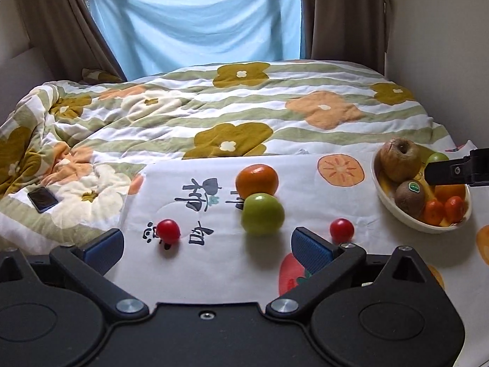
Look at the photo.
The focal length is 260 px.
Question: If x increases rightward in the image, is the image x of the wrinkled brown apple at column 400, row 159 minus the image x of the green apple at column 262, row 214 positive or negative?
Answer: positive

Question: Which horizontal direction in the image must a gripper holding the wrinkled brown apple at column 400, row 159 go to deliver it to the green apple at column 262, row 214, left or right?
Answer: left

Question: Which half of the picture would contain the dark phone, left or right, after a flip that keeps the top and bottom edges where they are?
Answer: right

Question: Considering only the green apple at column 262, row 214 and the dark phone, is the dark phone in the foreground or the background?
Answer: the background

Question: If the true camera distance of the dark phone were mistakenly recorded as the distance of the kiwi, would the recorded value for the kiwi be too low or too high?
Answer: too high

Question: Between the dark phone and the small red tomato at column 168, row 232, which has the larger pixel column number, counting from the image's left edge: the dark phone or the small red tomato at column 168, row 232?
Answer: the small red tomato

